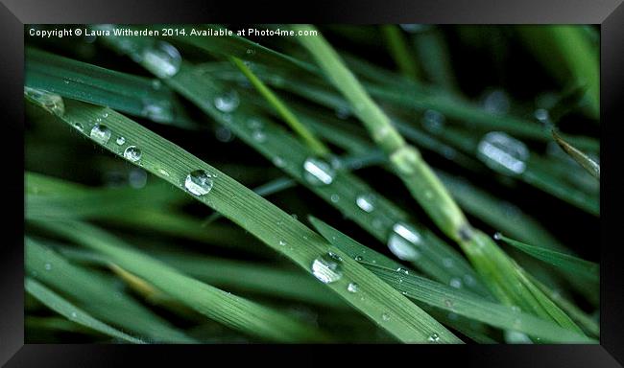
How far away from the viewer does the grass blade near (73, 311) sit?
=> The depth is 10.5 cm.
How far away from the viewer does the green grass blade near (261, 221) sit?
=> The depth is 10.0 cm.
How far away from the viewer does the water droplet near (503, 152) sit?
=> The depth is 12.7 cm.
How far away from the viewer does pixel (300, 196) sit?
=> The depth is 11.8 cm.
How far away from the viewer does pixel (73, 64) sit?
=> The depth is 10.4 cm.
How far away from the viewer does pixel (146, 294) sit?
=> The depth is 11.4 cm.
